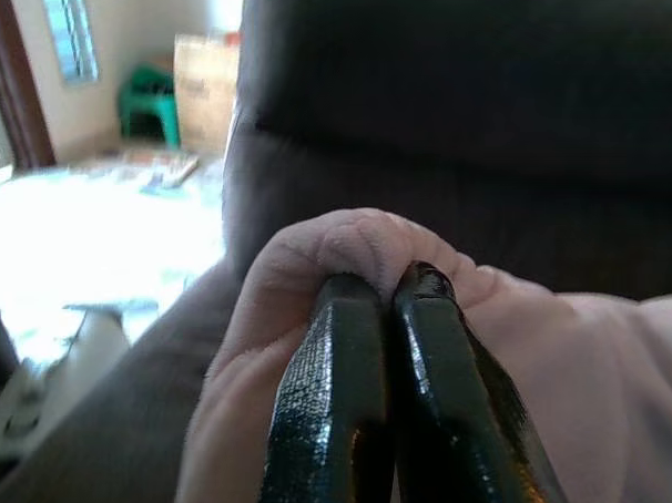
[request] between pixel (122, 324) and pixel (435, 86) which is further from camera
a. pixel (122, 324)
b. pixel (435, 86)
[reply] a
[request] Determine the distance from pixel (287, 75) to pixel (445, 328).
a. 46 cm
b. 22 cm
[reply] a
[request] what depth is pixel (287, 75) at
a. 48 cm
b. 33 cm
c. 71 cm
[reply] a
